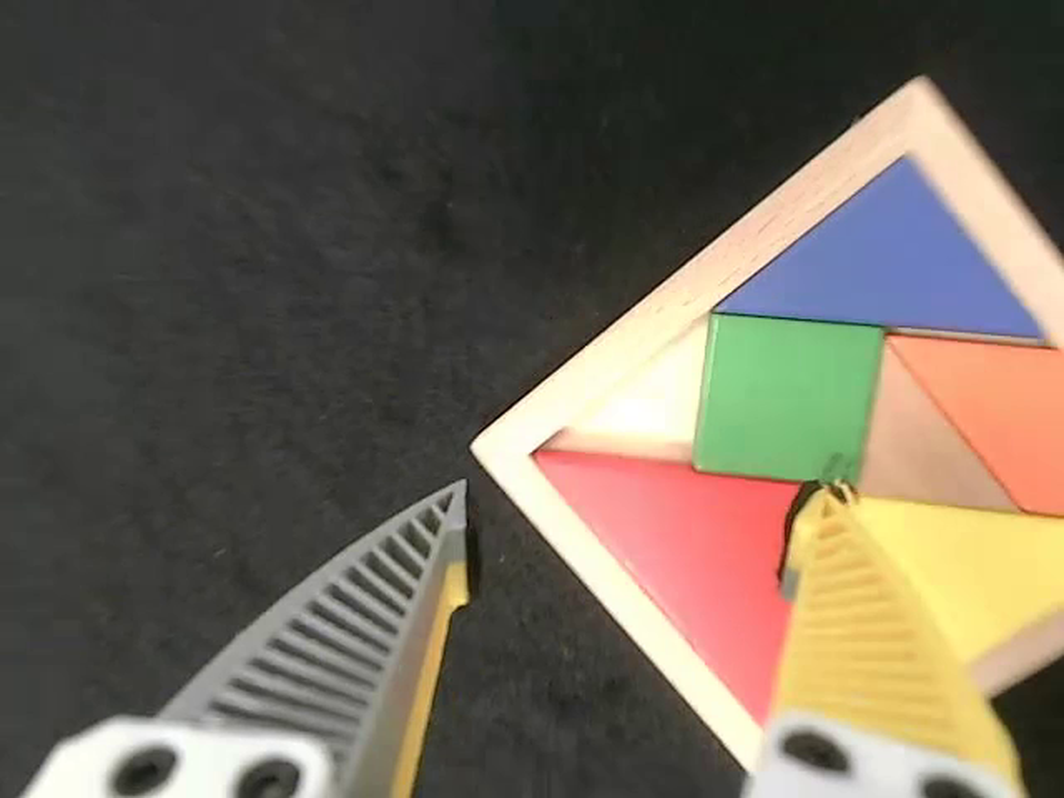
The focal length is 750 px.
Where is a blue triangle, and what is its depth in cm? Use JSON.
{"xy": [890, 268], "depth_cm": 14.9}
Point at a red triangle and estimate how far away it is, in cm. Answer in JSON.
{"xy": [665, 532], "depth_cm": 17.2}
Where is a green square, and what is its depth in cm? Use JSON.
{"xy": [785, 401], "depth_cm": 15.8}
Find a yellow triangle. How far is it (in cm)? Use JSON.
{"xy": [981, 567], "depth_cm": 16.1}
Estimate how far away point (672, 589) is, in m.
0.174
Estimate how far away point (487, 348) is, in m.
0.172
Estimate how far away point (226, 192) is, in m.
0.172
